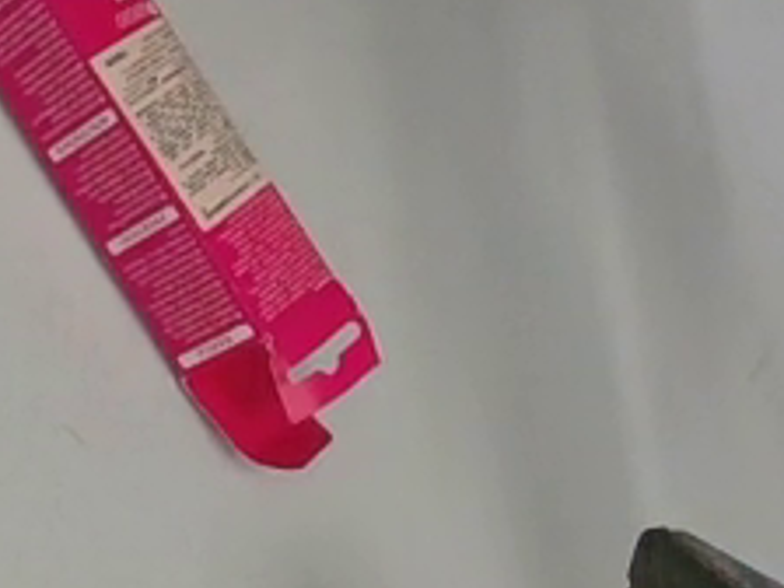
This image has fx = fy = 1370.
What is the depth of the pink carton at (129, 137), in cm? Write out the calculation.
Real size ≈ 4.8 cm
Edge pixels: (60, 184), (207, 87)
Apparent size = √((207 - 60)² + (184 - 87)²) = 176 px
Depth = focal length · real size / apparent size = 1370 · 4.8 / 176 = 37.4 cm
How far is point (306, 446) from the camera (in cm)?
40.0
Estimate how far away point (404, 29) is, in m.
0.49
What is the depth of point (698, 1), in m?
0.62
